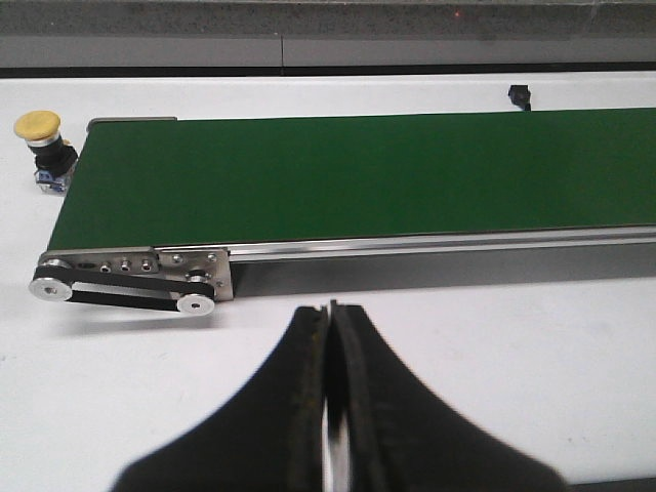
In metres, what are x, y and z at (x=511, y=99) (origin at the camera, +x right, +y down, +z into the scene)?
(0.224, -0.151, 0.618)

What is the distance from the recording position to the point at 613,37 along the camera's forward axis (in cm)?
63.3

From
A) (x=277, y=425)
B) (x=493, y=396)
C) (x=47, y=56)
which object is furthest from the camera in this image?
(x=47, y=56)

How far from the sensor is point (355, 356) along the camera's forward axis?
9.3 centimetres

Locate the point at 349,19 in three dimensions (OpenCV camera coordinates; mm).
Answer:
(24, -238, 593)

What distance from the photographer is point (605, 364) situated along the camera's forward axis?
1.300 ft

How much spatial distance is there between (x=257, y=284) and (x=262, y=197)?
3.14 inches

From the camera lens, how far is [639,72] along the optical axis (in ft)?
2.202

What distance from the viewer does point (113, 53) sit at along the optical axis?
2.002ft

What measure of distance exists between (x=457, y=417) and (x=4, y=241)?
0.492 meters

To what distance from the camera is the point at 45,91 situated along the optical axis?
60.3cm

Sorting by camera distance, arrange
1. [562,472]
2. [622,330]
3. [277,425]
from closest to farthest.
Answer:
[277,425] < [562,472] < [622,330]

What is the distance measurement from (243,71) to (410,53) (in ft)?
0.697

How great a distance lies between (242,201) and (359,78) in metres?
0.316

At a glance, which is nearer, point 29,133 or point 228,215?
point 228,215

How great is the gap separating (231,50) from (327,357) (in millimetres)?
575

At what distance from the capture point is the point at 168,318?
40.9cm

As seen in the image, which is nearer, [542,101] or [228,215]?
[228,215]

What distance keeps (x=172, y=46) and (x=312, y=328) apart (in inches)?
22.94

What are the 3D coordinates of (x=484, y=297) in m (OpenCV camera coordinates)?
(0.134, 0.064, 0.434)

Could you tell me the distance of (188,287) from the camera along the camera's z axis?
37.2cm

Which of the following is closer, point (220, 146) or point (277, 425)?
point (277, 425)

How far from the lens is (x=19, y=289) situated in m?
0.421
